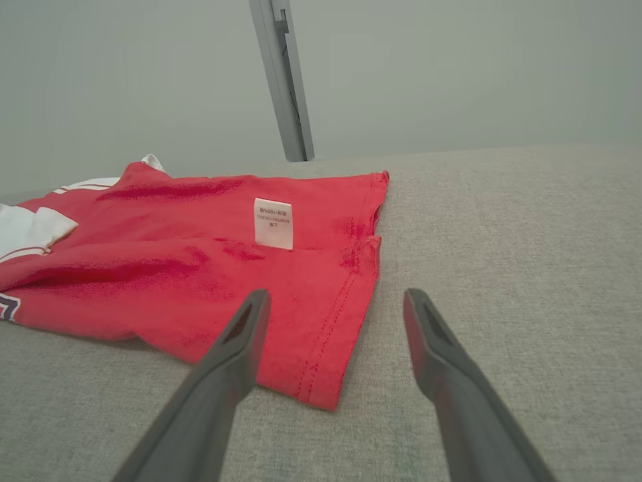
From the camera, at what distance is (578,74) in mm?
568

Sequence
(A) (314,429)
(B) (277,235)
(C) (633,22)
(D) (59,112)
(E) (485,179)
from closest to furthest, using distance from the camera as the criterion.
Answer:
(A) (314,429), (B) (277,235), (E) (485,179), (C) (633,22), (D) (59,112)

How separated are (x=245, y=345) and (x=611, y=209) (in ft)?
0.938

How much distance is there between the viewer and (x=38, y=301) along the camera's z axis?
0.690 ft

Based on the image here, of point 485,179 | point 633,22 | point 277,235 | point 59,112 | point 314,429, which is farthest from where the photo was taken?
point 59,112

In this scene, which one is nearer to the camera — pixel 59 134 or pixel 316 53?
pixel 316 53

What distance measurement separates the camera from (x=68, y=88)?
0.724 metres

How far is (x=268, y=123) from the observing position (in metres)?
0.713

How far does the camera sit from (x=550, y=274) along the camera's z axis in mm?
189

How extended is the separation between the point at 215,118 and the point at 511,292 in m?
0.698

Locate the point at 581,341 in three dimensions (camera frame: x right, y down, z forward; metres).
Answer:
(0.128, 0.049, 0.152)

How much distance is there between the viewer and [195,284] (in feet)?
0.679

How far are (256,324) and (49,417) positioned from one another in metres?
0.154

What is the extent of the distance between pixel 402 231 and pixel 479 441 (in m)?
0.189

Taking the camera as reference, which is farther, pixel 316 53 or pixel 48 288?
pixel 316 53

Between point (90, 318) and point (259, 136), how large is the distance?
60.2 centimetres

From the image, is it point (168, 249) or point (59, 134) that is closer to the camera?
point (168, 249)

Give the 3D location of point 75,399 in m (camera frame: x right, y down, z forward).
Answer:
(-0.127, 0.082, 0.164)

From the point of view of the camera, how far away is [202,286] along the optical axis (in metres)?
0.204

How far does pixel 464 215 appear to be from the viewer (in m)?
0.250

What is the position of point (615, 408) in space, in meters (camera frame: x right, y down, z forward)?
(0.124, 0.070, 0.125)

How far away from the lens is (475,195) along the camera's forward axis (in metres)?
0.273

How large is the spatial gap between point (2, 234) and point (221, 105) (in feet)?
1.589
